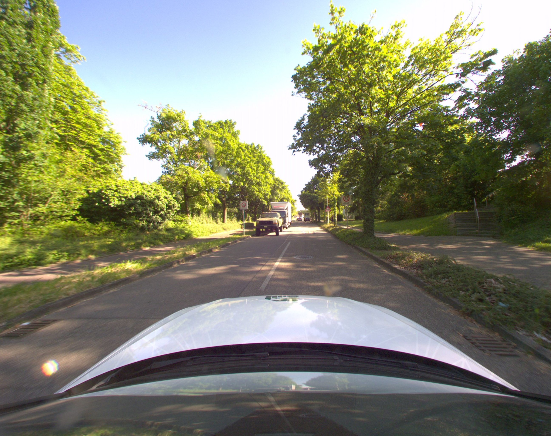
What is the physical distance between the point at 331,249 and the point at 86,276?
862 centimetres

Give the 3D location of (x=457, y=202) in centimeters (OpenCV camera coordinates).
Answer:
(1482, -120, 1714)

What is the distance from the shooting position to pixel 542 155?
9199 millimetres

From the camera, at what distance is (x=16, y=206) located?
9768mm

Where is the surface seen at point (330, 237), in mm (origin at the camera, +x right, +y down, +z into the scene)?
(3894, 1561, 15855)

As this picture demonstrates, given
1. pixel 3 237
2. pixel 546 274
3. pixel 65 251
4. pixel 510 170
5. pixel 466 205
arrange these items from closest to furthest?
pixel 546 274 < pixel 65 251 < pixel 3 237 < pixel 510 170 < pixel 466 205

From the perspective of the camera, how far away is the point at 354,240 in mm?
10917

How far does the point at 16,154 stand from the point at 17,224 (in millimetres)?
4001

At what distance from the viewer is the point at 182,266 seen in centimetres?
693

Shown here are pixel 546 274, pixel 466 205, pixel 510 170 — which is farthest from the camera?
pixel 466 205

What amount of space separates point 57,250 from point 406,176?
15.1 metres

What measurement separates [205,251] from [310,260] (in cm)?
488

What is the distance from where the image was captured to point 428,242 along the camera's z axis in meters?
10.6

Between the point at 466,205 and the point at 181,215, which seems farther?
the point at 466,205

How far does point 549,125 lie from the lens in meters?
2.59

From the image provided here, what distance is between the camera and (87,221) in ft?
40.9

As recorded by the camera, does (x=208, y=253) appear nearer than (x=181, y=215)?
Yes

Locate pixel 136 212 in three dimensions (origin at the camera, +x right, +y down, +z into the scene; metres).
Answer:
(-8.44, -0.26, 12.19)

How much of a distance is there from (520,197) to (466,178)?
5.81 metres

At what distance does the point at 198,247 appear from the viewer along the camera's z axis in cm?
957

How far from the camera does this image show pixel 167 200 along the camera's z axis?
1381 centimetres

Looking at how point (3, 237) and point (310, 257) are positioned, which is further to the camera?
point (3, 237)

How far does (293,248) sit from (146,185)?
9.84 meters
